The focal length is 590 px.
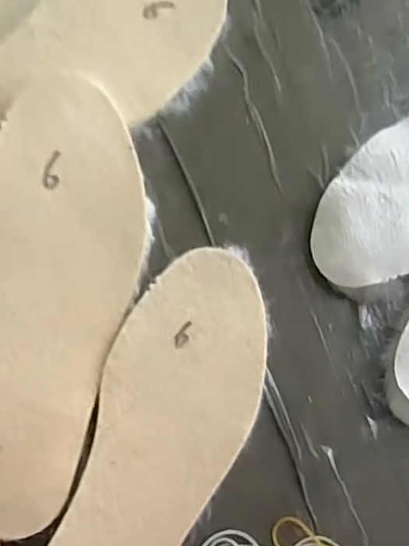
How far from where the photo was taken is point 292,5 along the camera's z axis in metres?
0.456

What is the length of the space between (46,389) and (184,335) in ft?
0.288

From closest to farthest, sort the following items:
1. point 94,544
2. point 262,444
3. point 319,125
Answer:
point 94,544 < point 262,444 < point 319,125

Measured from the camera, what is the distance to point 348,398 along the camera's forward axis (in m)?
0.378

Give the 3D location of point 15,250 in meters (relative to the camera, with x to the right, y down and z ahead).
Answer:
(-0.112, -0.011, 0.382)

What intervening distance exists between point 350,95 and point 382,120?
0.099ft

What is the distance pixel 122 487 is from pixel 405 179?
0.895 ft

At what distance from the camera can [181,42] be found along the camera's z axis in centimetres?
43.0

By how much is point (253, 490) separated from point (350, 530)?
0.225 ft

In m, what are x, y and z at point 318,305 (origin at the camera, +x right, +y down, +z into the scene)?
(0.078, 0.023, 0.394)

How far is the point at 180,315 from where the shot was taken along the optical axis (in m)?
0.375

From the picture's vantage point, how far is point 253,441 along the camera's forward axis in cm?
37.5

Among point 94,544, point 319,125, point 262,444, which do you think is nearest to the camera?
point 94,544

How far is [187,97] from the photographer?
1.416ft

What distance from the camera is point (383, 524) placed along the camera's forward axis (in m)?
0.354

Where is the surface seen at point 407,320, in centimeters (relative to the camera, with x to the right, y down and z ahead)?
(13.5, 3.1, 37.3)

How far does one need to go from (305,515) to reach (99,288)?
195 mm

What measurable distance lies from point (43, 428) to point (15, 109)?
0.191m

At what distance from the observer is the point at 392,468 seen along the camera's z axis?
14.42 inches

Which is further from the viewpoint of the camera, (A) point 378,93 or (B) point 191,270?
(A) point 378,93

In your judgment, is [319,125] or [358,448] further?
[319,125]

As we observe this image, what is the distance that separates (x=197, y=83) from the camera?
436 mm

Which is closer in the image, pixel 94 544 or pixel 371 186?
pixel 94 544
